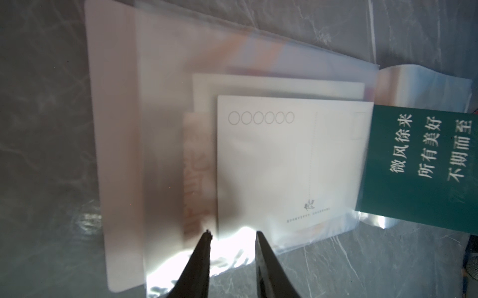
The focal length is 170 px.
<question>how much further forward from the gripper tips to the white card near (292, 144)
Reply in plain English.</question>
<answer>0.044 m.</answer>
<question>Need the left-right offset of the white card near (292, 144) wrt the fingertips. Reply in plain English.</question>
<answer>0.042 m right to line up with the white card near (292, 144).</answer>
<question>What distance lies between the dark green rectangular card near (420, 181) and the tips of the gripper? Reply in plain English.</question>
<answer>I'd put it at 0.158 m.</answer>
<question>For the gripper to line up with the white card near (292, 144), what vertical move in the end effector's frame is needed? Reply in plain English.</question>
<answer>The white card near (292, 144) is 0.036 m up.</answer>
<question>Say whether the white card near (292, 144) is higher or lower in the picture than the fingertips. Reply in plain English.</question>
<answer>In the picture, the white card near (292, 144) appears higher than the fingertips.</answer>
